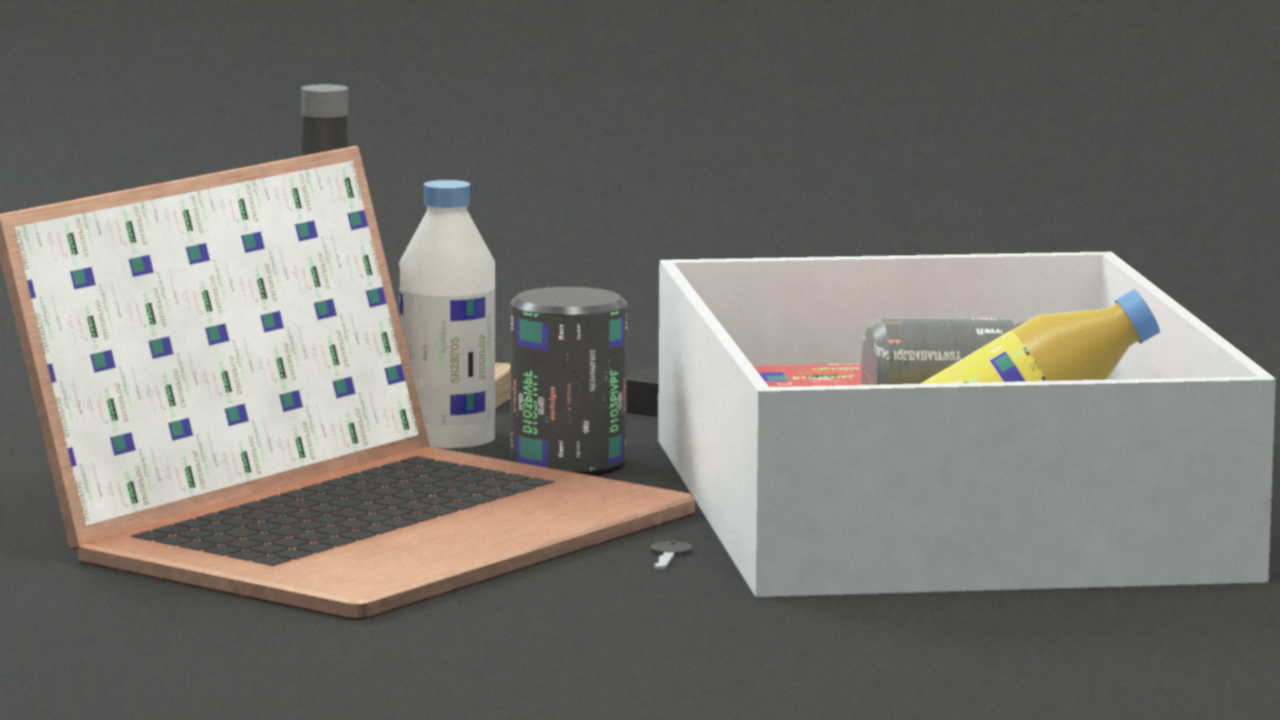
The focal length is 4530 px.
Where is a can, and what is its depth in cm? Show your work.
Pixel: (568, 379)
Opposite edges: (568, 287), (568, 471)
Size in pixels = 471 - 287 = 184 px
Real size ~ 11.8 cm
Distance = focal length * real size / size in pixels = 4530 * 11.8 / 184 = 290.5 cm
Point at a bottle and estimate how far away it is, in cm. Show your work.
Pixel: (450, 319)
Opposite edges: (447, 180), (447, 447)
Size in pixels = 447 - 180 = 267 px
Real size ~ 17.4 cm
Distance = focal length * real size / size in pixels = 4530 * 17.4 / 267 = 295.2 cm
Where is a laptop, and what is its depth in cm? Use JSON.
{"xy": [267, 401], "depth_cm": 278.5}
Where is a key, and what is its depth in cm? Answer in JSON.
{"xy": [669, 552], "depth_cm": 266.8}
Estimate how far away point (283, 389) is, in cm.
279.8
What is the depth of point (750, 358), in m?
2.958
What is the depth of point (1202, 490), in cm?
260.4
